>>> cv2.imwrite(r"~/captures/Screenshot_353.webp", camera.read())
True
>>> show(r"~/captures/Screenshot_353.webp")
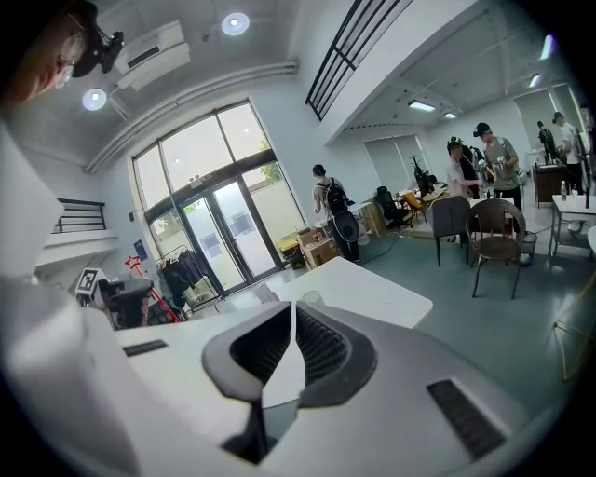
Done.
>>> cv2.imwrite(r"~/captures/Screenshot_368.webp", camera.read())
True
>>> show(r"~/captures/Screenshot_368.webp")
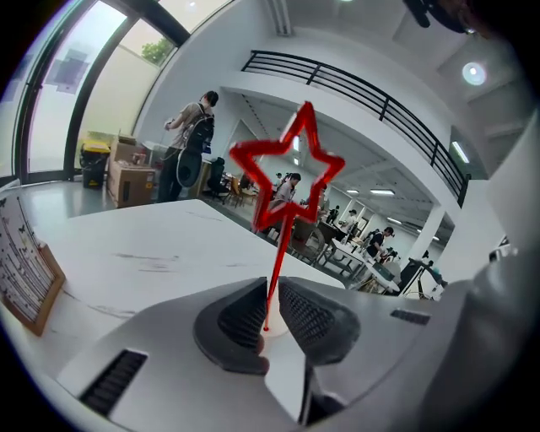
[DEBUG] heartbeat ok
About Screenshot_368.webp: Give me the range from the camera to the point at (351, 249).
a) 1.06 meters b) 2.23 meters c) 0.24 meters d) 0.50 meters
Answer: b) 2.23 meters
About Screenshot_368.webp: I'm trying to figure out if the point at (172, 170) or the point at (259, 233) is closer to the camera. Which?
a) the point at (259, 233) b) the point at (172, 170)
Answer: b) the point at (172, 170)
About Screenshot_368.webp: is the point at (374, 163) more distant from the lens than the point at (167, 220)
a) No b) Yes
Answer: b) Yes
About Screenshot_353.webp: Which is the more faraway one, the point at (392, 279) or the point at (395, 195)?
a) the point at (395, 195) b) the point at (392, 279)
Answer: a) the point at (395, 195)
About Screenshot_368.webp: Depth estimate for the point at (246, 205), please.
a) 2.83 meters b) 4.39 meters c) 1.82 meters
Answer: b) 4.39 meters
